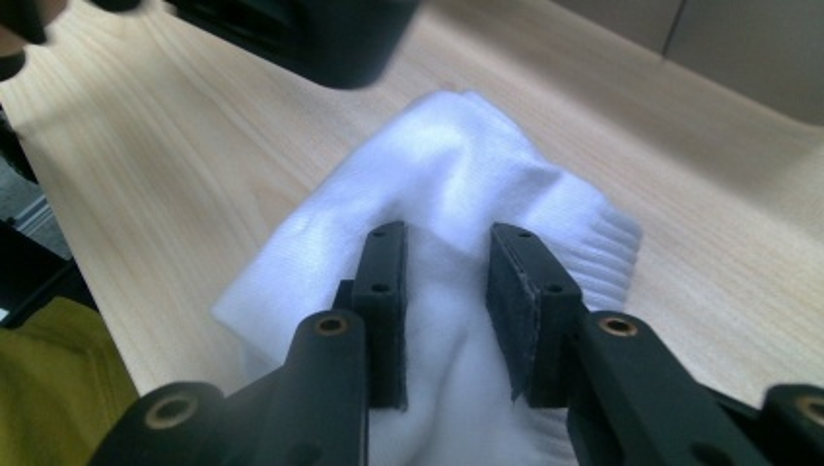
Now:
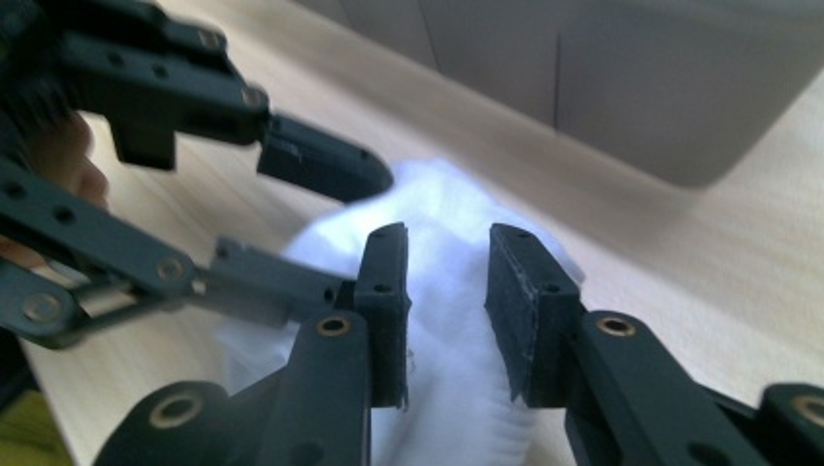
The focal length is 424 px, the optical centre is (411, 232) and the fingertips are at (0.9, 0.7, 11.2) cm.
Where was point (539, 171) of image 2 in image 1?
[639, 99]
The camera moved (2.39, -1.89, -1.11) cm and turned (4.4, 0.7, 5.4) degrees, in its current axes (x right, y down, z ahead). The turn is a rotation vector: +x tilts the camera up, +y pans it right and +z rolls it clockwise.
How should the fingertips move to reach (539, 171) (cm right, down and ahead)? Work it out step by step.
Match in image 1: (639, 99)
Lens distortion: small
Without the rotation = (639, 99) rotated by (-4.4, -0.7, -5.4) degrees = (616, 115)
Disparity in x = 616 - 539 = 77 px
Pixels from centre = 616 - 411 = 205 px
Depth = (focal length * move right - pixels from centre * move ahead) / disparity = (424 * 2.39 - 205 * (-1.11)) / 77 = (1013.36 - (-227.55)) / 77 = 1240.91 / 77 = 16.1 cm
Right of the camera = (x - centre x) * depth / focal length = (539 - 411) * 16.1 / 424 = 4.9 cm
Down from the camera = (y - centre y) * depth / focal length = (171 - 232) * 16.1 / 424 = -2.3 cm
From the fingertips = (right, down, depth) - fingertips = (4.9, -2.3, 16.1) - (0.9, 0.7, 11.2) = (4.0, -3.0, 4.9) cm
Between the fingers? no
